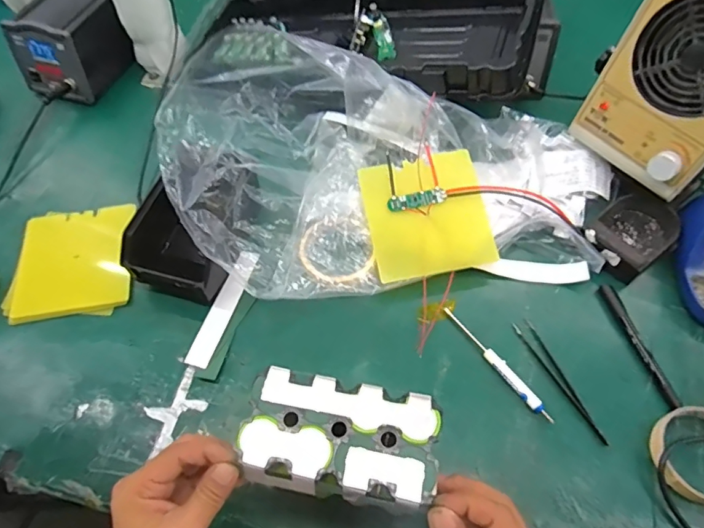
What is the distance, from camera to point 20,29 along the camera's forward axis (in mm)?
658

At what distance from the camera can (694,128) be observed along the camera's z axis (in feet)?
1.58

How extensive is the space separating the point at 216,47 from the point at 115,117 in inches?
7.43

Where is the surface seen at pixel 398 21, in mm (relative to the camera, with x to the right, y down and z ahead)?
(66, -344, 676)

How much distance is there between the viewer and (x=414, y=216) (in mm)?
541

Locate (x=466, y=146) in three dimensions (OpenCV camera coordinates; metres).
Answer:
(0.139, -0.143, 0.583)

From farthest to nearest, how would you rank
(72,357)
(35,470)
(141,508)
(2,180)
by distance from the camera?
(2,180) > (72,357) > (35,470) > (141,508)

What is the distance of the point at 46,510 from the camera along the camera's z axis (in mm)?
958

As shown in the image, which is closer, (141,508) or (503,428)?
(141,508)

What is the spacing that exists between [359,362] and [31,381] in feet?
1.13

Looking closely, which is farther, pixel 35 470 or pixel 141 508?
pixel 35 470

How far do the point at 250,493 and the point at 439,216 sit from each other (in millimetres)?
344

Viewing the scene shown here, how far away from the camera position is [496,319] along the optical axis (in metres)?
0.52

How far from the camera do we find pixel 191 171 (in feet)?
1.69

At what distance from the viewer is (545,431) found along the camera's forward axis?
0.46 meters

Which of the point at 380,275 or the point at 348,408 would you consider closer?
the point at 348,408

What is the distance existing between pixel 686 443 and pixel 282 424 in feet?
1.25

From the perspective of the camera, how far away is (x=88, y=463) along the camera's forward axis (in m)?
0.44

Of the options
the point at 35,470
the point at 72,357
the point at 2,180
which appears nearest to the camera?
the point at 35,470

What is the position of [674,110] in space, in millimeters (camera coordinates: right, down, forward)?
(327, -155, 494)

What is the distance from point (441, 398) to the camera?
475 mm

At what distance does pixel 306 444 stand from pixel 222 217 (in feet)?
0.88

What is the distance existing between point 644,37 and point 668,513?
44.7cm
